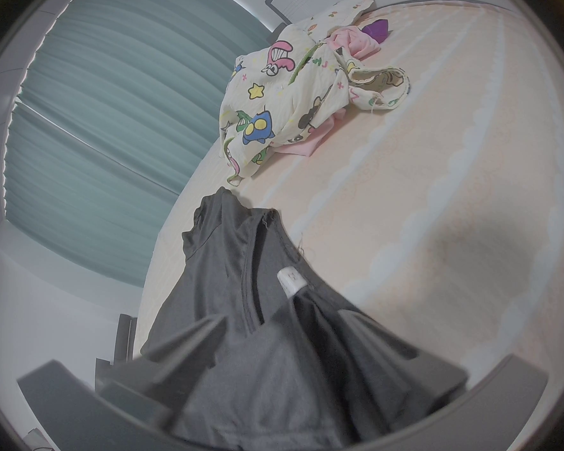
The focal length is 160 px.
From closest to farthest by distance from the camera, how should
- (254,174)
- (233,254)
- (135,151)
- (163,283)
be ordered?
(233,254) < (254,174) < (163,283) < (135,151)

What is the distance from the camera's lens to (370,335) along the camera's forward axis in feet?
0.204

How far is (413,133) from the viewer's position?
10.4 cm

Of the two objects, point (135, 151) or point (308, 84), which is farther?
point (135, 151)

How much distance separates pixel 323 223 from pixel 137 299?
277.8cm

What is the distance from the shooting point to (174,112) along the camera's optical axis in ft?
3.415

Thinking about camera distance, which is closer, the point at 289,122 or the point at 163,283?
the point at 289,122

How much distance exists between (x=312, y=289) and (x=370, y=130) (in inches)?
6.05

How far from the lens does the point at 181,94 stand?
982 mm

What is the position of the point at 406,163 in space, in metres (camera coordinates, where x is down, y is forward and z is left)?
(-0.047, 0.102, -0.092)

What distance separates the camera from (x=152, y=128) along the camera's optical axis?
40.69 inches

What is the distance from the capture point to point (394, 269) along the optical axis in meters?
0.083

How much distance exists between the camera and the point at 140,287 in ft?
6.054

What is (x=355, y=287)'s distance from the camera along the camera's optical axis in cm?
9.4

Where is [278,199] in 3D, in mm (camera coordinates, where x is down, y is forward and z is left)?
(-30, 189, 4)

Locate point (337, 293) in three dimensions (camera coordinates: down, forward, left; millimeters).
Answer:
(44, 101, -37)

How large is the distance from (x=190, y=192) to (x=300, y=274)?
764mm

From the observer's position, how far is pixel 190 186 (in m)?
0.850

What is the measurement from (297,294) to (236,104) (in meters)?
0.223

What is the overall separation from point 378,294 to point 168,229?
3.164ft

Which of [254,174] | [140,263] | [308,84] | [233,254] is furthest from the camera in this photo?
[140,263]

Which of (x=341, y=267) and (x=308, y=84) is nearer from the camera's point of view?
(x=341, y=267)

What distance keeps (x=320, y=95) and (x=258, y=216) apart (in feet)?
0.455
